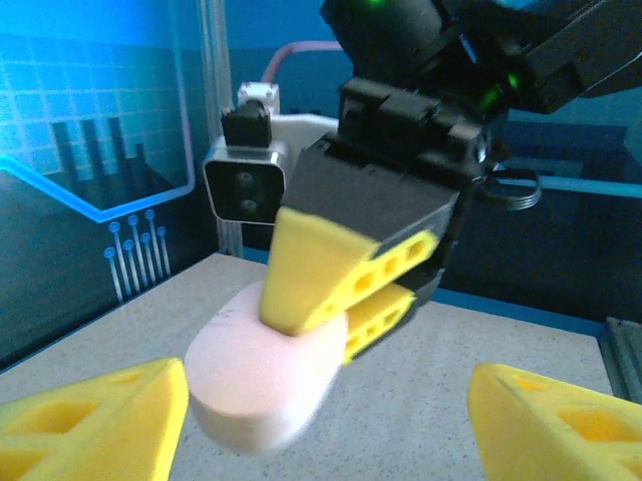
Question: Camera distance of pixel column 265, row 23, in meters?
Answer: 0.694 m

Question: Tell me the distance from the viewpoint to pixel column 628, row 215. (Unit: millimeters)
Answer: 557 mm

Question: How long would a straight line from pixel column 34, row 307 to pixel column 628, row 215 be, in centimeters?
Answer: 85.8 cm

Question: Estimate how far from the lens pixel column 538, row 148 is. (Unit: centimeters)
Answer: 57.8 cm

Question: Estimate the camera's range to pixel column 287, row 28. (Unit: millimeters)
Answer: 681 mm

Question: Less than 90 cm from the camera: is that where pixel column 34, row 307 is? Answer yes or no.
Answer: yes

